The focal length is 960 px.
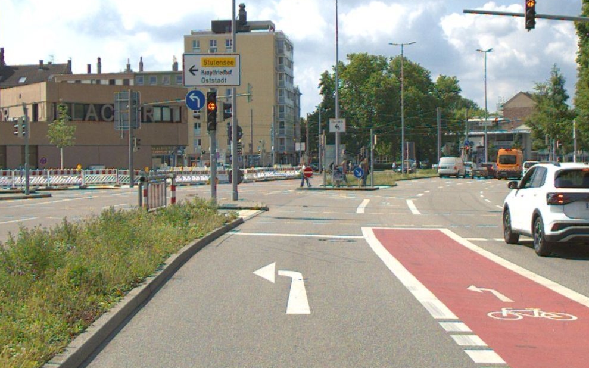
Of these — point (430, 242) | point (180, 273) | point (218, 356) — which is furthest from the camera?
point (430, 242)

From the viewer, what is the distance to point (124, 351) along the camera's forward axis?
776cm

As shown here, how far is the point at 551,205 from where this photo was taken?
642 inches

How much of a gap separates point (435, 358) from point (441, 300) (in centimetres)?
334

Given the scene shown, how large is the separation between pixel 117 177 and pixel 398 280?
52.8m

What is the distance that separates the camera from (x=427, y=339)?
8363 millimetres

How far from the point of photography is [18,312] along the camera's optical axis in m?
8.36

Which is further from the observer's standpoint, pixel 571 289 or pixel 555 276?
pixel 555 276

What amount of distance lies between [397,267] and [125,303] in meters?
5.84

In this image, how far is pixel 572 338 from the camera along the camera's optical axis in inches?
342

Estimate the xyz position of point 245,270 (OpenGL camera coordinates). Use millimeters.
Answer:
(-690, -1157, -13615)

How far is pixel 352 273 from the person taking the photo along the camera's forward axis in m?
13.5

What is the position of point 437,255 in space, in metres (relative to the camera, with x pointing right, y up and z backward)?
(2.43, -1.16, -16.49)

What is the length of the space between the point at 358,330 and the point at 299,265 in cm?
555

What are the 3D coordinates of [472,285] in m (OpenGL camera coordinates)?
(2.26, -1.23, -12.31)

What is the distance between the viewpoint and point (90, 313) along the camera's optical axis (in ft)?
29.1

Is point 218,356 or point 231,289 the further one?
point 231,289

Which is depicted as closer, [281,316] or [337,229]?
[281,316]

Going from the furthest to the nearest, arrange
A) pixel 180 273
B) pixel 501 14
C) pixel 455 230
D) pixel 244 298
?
pixel 501 14 > pixel 455 230 > pixel 180 273 > pixel 244 298

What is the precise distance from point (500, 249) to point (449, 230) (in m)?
4.95

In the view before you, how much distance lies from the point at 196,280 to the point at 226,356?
15.9 ft

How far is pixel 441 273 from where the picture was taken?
13.6 m

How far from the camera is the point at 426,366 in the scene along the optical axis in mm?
7380
